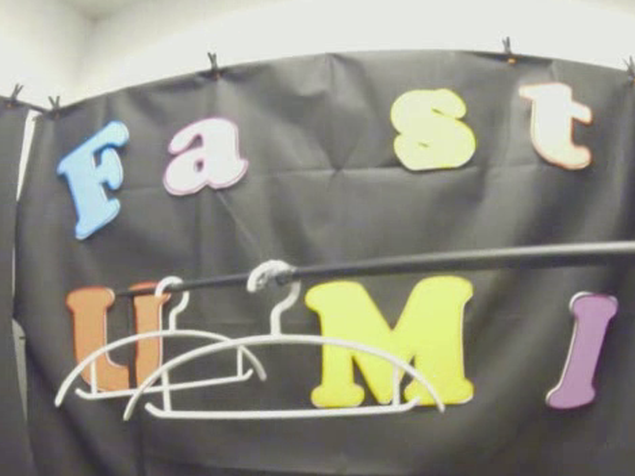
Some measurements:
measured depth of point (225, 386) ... 0.878 metres
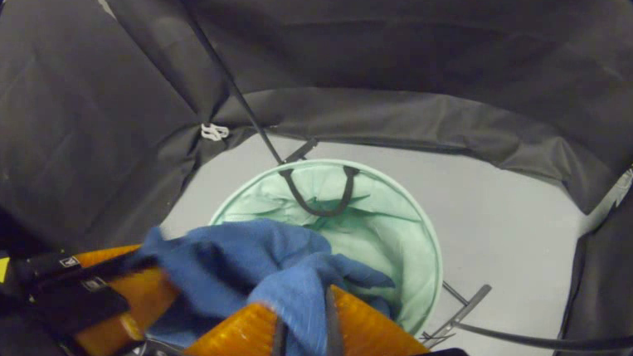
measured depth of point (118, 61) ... 0.630 metres
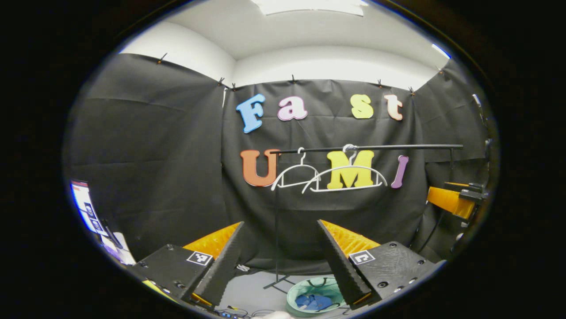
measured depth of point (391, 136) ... 0.759 metres
